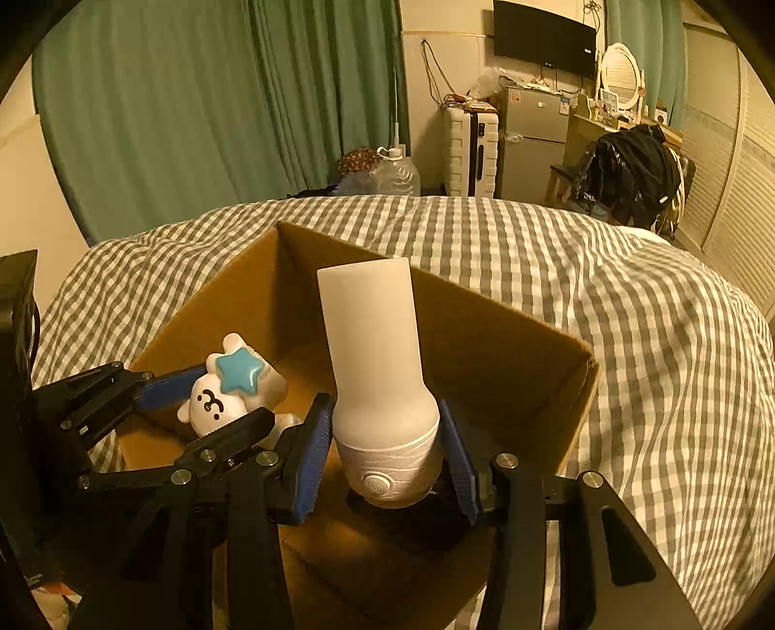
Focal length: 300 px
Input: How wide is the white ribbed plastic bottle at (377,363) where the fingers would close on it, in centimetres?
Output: 3.0
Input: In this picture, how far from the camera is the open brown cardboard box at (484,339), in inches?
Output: 5.6
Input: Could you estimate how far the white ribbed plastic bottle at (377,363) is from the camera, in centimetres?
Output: 9.2
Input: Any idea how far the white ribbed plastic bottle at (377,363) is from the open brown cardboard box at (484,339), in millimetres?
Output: 72
